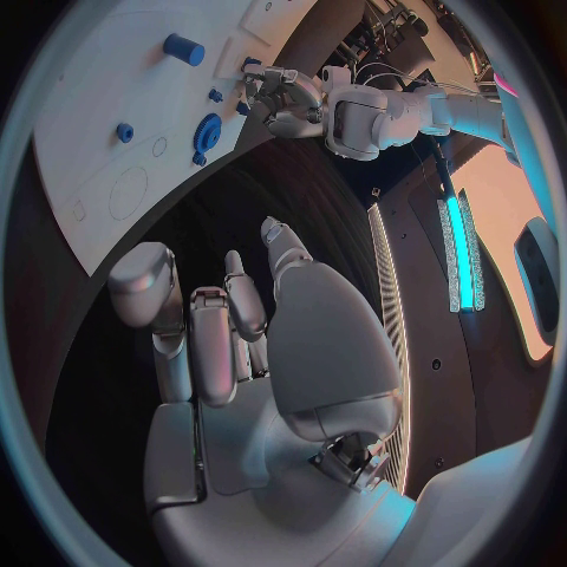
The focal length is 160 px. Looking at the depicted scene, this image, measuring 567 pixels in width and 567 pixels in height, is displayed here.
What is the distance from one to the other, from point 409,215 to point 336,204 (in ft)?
3.792

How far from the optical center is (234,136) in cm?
31.4

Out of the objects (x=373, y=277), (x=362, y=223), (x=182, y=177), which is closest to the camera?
(x=182, y=177)

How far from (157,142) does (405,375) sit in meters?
1.574

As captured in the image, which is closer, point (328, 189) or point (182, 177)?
point (182, 177)

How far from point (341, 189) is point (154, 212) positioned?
2327 mm

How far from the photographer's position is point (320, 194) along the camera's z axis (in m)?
1.393

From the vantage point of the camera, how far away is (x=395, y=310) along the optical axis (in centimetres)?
129.8

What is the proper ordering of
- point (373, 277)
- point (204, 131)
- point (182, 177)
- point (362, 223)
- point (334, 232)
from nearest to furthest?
1. point (204, 131)
2. point (182, 177)
3. point (334, 232)
4. point (373, 277)
5. point (362, 223)

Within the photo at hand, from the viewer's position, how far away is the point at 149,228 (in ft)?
0.771

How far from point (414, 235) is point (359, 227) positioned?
2.300ft

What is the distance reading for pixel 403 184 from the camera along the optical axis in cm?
198.8

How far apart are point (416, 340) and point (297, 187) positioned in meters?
1.411

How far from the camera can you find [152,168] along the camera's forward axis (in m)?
0.152

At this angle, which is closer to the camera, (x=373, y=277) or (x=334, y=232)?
(x=334, y=232)

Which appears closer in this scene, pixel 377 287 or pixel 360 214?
pixel 377 287

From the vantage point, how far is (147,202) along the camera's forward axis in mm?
178

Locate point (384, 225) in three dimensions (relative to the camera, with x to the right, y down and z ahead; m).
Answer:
(1.558, -0.700, 1.989)

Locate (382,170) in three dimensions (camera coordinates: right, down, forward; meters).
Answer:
(1.787, -1.578, 2.152)

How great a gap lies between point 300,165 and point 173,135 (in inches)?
59.28

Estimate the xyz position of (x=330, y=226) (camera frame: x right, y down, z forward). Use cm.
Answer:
(41.9, -38.2, 123.7)

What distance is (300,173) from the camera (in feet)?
4.276

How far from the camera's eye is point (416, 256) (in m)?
1.334
